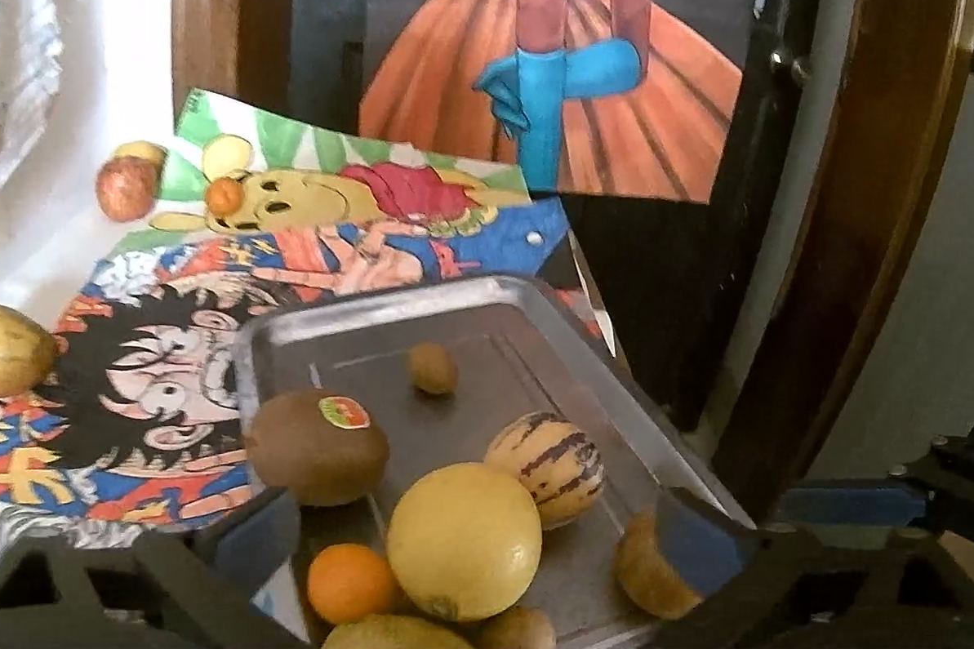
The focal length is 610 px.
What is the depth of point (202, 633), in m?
0.066
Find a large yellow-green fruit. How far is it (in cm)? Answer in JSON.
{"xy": [464, 541], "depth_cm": 19.8}
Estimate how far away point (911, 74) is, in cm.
61.5
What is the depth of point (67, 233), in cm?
46.2
